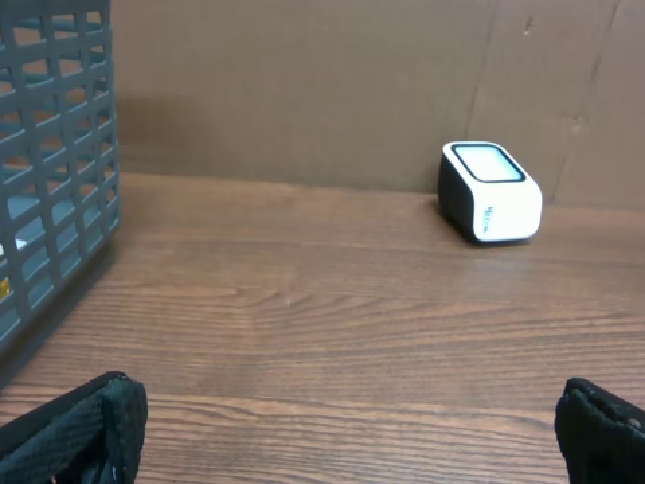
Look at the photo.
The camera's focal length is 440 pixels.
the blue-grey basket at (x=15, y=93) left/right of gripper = left
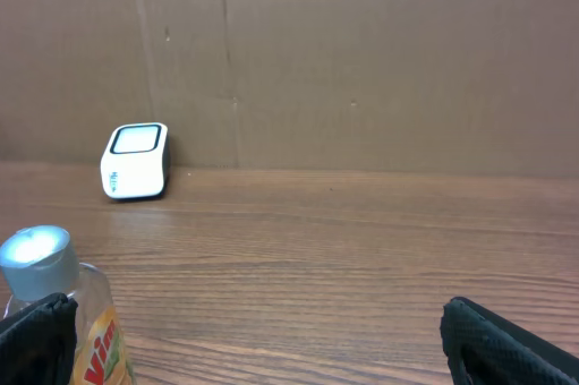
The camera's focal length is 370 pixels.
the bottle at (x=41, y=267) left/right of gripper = left
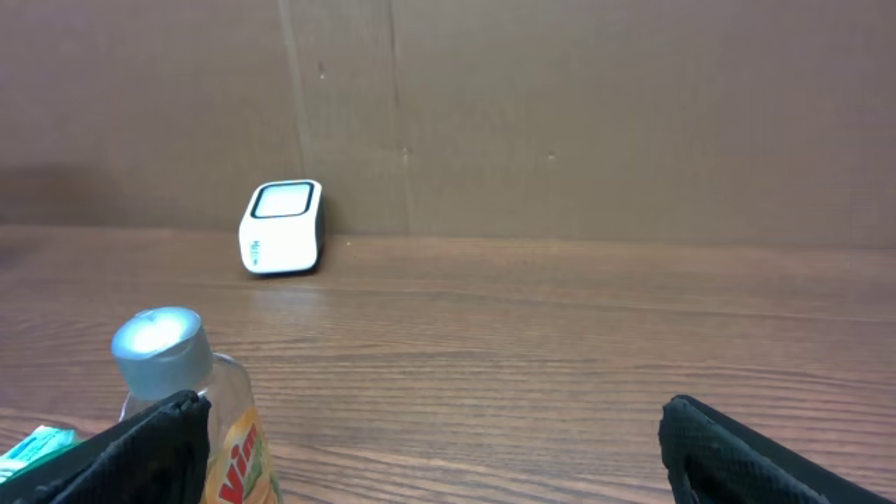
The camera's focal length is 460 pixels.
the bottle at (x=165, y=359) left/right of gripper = left
